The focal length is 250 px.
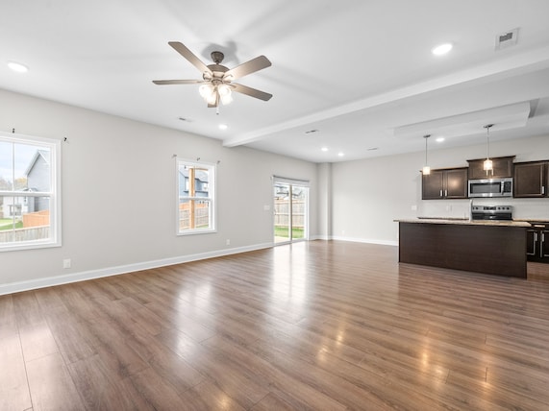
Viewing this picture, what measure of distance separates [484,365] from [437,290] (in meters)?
1.89

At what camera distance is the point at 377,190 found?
8272mm

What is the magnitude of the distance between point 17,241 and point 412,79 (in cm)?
587

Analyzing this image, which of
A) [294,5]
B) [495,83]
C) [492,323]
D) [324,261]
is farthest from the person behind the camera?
[324,261]

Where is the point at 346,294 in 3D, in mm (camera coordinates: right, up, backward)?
(982, -1218, -3494)

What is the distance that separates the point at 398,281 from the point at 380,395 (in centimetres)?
278

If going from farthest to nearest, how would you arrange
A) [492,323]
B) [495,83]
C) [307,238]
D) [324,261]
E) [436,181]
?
[307,238], [436,181], [324,261], [495,83], [492,323]

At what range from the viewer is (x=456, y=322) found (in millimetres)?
2682

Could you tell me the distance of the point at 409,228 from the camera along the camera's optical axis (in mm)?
5397

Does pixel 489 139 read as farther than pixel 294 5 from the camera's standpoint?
Yes

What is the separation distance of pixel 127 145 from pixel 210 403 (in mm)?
4491

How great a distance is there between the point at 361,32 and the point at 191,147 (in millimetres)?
4181

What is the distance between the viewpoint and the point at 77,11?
81.8 inches

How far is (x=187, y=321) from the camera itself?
2656 millimetres

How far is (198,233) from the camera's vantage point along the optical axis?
571 cm

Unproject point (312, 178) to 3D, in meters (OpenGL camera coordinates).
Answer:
(1.39, 1.00, -9.28)

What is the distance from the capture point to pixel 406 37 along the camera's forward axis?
2.45 metres

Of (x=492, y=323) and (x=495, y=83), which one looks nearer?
(x=492, y=323)

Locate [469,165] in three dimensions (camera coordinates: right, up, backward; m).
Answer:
(4.92, 1.01, -6.52)

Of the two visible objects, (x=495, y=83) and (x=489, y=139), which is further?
(x=489, y=139)

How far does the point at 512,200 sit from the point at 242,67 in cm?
719

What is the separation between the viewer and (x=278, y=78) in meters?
3.20

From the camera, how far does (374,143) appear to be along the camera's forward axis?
645 centimetres
